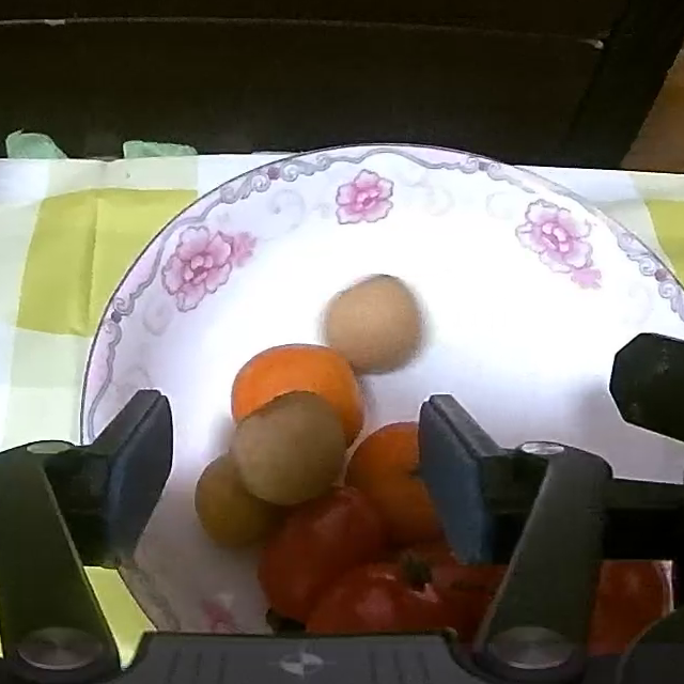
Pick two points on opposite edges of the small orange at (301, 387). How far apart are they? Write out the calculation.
Physical size ≈ 3.3 cm
Edge pixels: (237, 374), (361, 400)
Apparent size = √((361 - 237)² + (400 - 374)²) = 127 px
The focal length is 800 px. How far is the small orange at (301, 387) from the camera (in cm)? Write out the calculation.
Distance from the camera = focal length × physical size / apparent size = 800 × 3.3 / 127 = 20.8 cm
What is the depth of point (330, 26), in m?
0.366
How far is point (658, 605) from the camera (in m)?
0.139
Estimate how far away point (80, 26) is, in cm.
34.8
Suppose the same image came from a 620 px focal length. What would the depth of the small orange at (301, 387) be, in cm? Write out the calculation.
Distance from the camera = focal length × physical size / apparent size = 620 × 3.3 / 127 = 16.1 cm
